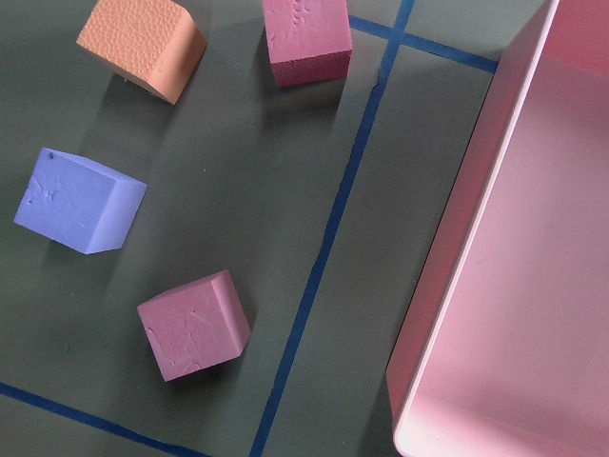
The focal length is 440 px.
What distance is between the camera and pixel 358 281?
0.38m

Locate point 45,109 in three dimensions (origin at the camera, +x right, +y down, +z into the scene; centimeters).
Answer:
(-22.6, -10.2, 38.1)

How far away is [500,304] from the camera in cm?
37.0

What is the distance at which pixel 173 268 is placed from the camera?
0.38 m

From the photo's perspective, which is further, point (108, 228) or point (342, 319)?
point (342, 319)

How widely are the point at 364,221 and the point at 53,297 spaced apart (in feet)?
0.92

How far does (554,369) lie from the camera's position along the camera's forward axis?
0.37 metres

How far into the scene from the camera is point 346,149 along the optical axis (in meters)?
0.37

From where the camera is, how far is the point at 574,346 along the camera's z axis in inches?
14.51

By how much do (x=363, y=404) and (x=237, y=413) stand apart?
4.32 inches

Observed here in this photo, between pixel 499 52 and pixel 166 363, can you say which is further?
pixel 499 52

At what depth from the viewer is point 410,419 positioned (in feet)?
1.04

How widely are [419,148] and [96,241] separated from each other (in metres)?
0.27

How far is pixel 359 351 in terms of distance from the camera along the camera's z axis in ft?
1.24

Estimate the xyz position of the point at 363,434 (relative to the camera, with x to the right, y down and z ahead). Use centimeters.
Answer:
(5.0, 17.8, 37.8)

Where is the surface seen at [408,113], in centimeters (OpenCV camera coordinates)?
(8.7, -9.5, 37.1)

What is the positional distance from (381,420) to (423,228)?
168 millimetres

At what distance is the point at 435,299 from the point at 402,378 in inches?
2.43

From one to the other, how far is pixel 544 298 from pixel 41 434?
45.3cm

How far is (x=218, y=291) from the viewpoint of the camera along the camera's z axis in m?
0.33
